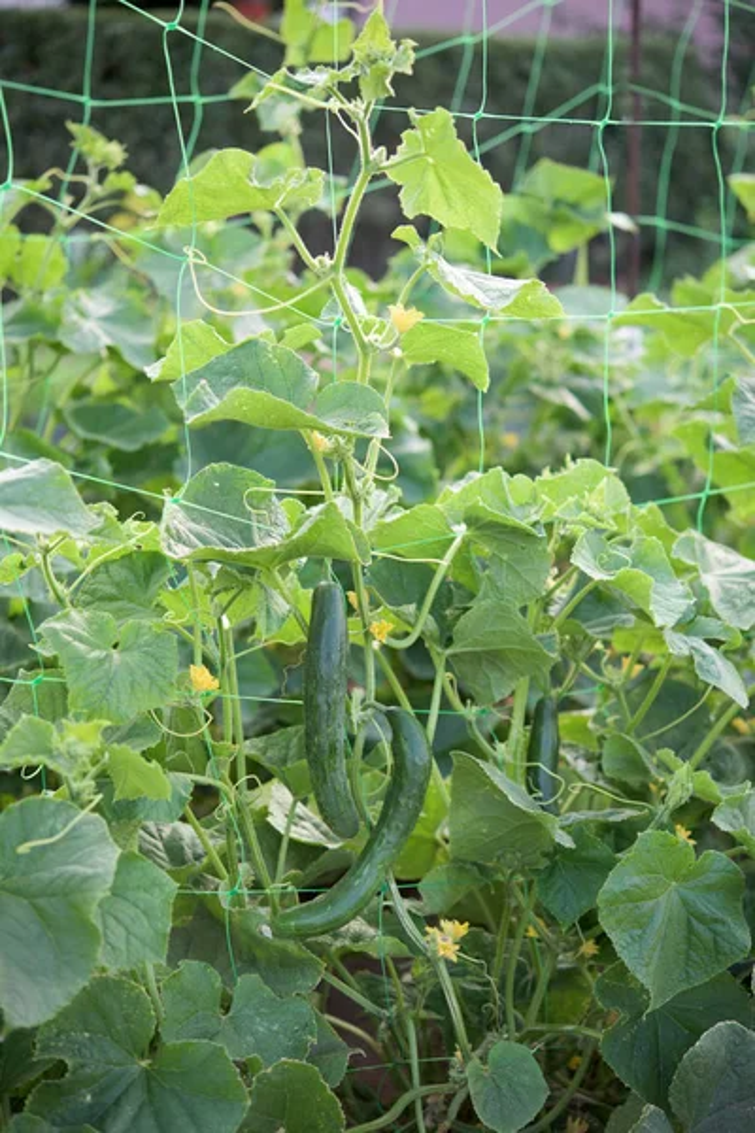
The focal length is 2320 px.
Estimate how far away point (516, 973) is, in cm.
207.7
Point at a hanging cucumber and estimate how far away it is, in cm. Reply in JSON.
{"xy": [329, 709], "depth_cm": 177.0}
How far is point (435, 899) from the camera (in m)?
1.954
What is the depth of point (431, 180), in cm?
179.1
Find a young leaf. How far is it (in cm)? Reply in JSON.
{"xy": [276, 393], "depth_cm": 176.3}
